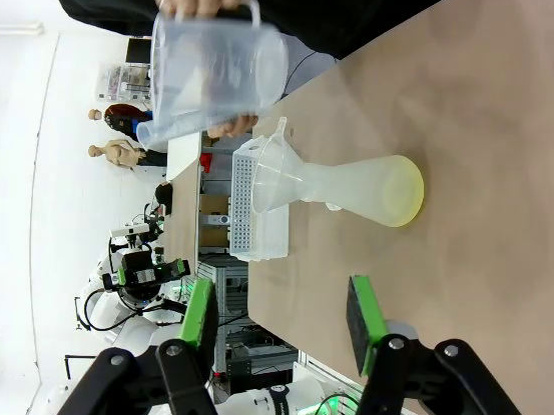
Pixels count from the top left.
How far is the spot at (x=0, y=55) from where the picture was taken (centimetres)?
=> About 367 cm.
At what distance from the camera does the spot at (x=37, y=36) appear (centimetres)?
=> About 393 cm.
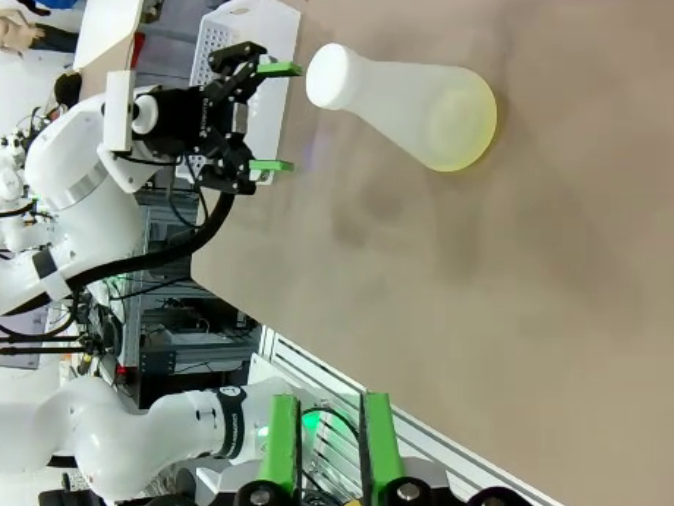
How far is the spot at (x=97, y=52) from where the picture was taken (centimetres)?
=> About 188 cm.
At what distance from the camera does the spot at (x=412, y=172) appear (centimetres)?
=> About 55 cm.
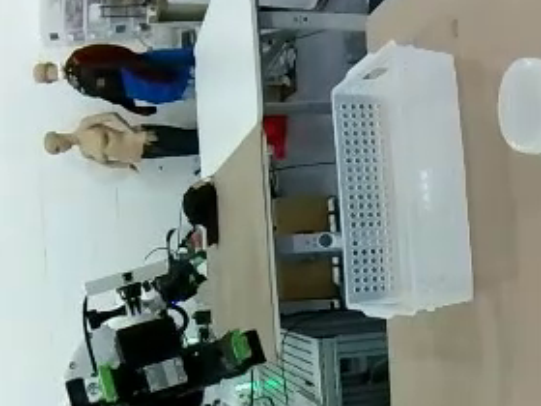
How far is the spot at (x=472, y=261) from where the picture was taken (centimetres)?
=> About 71 cm.
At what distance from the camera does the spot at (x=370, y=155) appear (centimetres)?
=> About 91 cm.
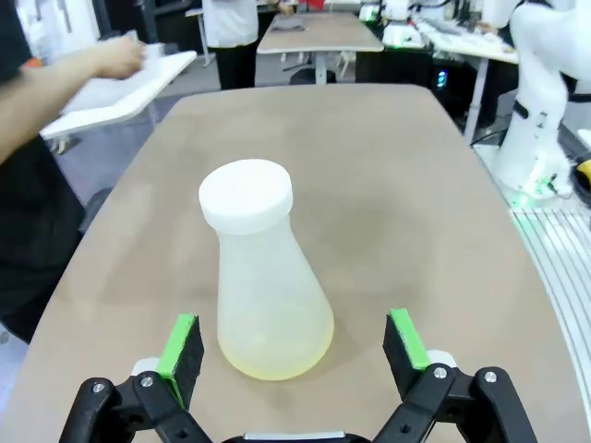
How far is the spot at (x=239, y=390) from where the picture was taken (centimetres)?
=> About 26 cm.
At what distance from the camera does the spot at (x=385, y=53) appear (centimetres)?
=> About 147 cm.
